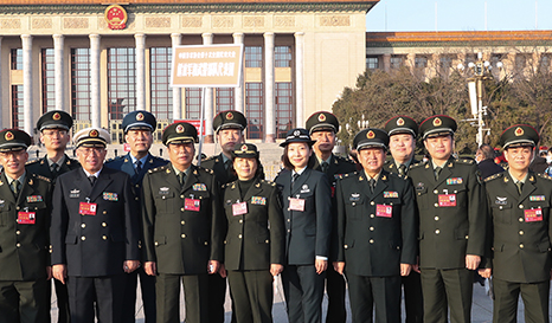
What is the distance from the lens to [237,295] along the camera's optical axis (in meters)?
5.99

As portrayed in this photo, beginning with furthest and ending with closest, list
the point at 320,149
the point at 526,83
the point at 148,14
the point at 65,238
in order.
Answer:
the point at 148,14 > the point at 526,83 > the point at 320,149 > the point at 65,238

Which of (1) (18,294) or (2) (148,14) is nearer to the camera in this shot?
(1) (18,294)

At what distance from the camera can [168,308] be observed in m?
5.83

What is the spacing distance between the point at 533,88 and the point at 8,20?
1695 inches

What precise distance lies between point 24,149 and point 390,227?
320 centimetres

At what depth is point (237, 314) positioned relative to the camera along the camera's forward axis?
601 cm

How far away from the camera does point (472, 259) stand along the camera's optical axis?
5810 mm

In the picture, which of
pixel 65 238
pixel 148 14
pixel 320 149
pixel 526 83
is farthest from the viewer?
pixel 148 14

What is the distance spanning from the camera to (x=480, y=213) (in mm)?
5853

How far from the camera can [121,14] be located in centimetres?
5899

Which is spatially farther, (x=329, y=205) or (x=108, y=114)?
(x=108, y=114)

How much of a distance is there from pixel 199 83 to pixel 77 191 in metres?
4.19

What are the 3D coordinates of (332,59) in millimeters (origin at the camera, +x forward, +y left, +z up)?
(61390, -4847, 8879)

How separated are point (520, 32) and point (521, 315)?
61.6 meters

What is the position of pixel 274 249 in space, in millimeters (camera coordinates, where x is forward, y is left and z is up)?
(5928, 16, -757)

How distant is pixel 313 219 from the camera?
6032mm

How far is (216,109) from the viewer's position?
61442 millimetres

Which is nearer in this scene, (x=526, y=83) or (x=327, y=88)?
(x=526, y=83)

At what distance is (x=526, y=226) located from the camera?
5770mm

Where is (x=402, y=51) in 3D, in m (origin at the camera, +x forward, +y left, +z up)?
(66.82, -11.78, 10.33)

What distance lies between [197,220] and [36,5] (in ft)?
190

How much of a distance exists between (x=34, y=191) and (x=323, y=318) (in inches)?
160
